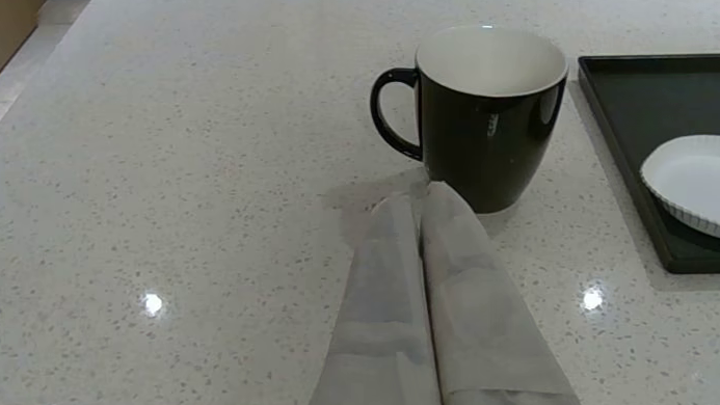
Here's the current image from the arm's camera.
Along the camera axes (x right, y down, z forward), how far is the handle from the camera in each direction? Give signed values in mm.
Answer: (25, -112, 425)
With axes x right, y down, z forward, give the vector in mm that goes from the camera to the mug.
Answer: (82, -118, 453)
